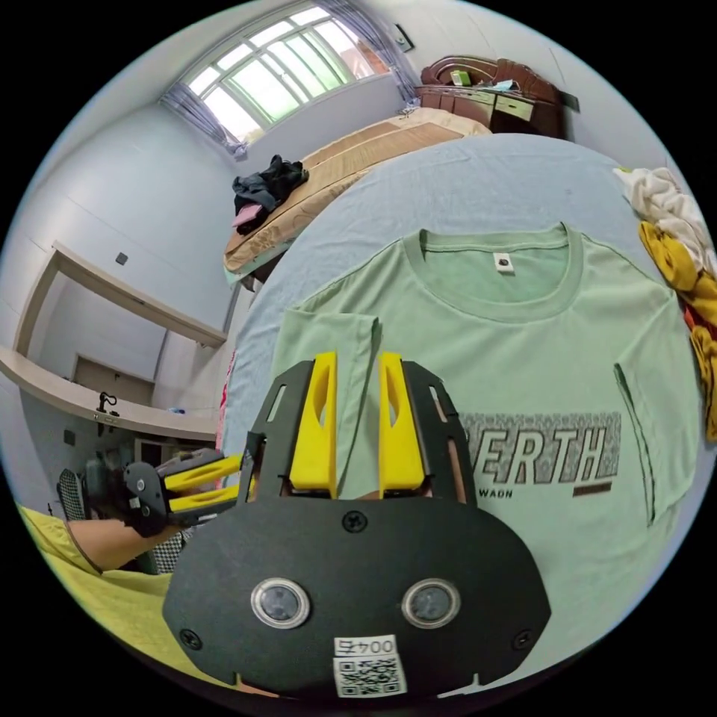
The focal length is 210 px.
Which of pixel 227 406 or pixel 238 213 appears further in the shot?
pixel 238 213

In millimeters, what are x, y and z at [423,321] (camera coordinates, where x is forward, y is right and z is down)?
(247, 78, -52)

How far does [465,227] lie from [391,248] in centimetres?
12.6

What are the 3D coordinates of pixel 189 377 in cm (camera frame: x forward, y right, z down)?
(274.7, -282.1, 22.6)

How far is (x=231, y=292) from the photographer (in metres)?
2.49

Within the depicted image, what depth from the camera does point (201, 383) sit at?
8.167 ft

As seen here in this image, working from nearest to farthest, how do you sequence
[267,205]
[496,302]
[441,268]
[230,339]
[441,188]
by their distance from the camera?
[496,302], [441,268], [441,188], [267,205], [230,339]

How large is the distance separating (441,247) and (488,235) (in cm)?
7.4

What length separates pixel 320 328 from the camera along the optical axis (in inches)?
12.00

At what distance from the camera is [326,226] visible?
421mm

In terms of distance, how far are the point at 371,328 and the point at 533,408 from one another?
212mm

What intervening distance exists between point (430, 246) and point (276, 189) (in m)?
2.09

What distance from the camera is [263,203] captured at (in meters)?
1.47

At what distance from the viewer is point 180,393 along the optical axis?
2797 mm

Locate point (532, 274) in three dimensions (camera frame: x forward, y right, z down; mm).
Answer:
(196, 220, -114)

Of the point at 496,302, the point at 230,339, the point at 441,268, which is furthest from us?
the point at 230,339

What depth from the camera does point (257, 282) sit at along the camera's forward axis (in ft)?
7.49

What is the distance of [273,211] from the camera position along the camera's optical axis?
5.052ft

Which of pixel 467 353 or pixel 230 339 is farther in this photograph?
pixel 230 339

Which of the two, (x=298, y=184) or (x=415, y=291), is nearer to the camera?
(x=415, y=291)

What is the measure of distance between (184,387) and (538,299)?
4103mm

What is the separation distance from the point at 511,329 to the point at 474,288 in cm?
7.0

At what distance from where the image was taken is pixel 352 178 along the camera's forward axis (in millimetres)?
1152
